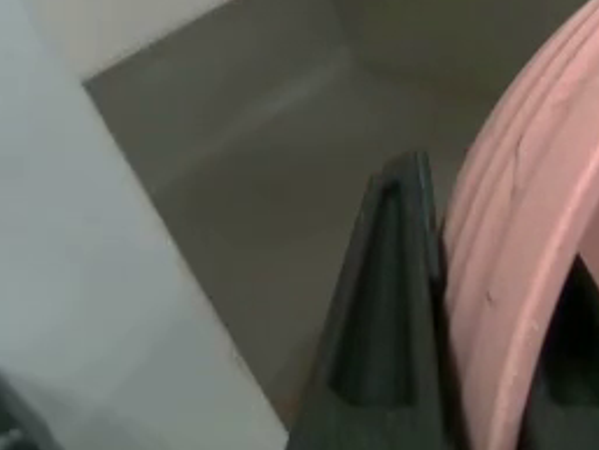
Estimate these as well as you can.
measured depth of point (5, 355): 129 mm.
point (562, 441) observed depth: 71 mm.
larger camera distance point (192, 399) or point (506, 322): Point (192, 399).
estimated 3D distance, point (101, 329) to point (94, 15): 53 mm.
point (101, 329) distance from viewpoint: 138 mm.
point (64, 71) distance to camera: 124 mm.
